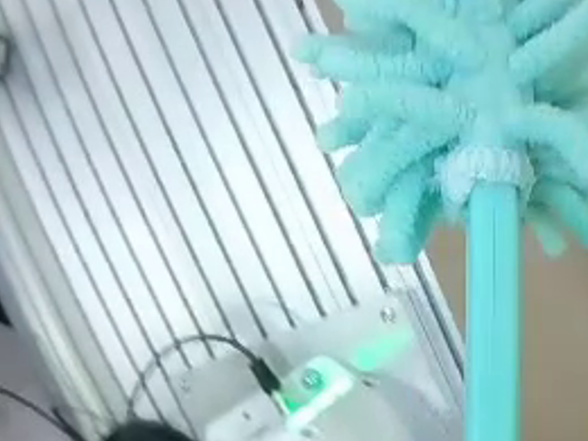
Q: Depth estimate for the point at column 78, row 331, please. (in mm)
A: Approximately 721 mm.
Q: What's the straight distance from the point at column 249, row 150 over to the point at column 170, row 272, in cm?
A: I get 12.5 cm.
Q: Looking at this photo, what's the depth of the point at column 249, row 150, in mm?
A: That's 593 mm.
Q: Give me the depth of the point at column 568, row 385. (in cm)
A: Maybe 40.5 cm.
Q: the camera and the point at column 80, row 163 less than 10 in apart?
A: no
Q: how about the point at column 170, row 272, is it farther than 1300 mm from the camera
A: no
